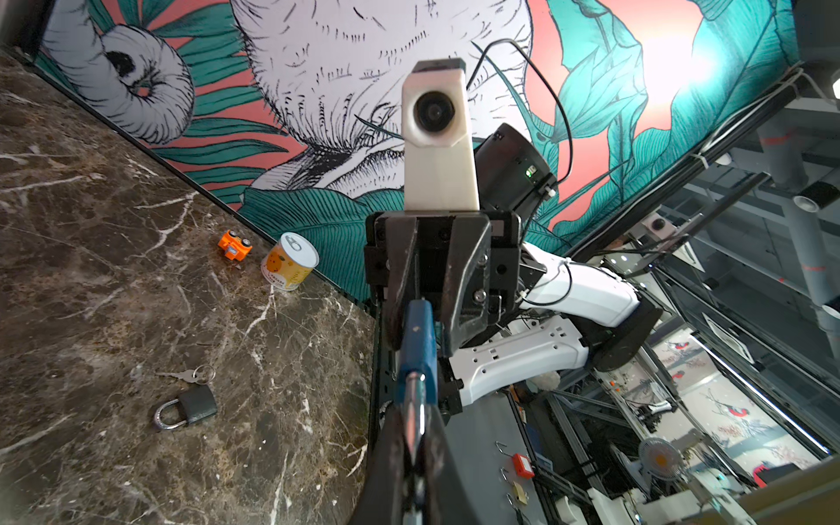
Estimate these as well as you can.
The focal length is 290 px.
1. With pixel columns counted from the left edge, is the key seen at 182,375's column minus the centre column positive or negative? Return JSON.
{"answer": "negative"}
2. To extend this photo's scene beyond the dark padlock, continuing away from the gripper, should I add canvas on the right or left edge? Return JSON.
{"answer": "left"}
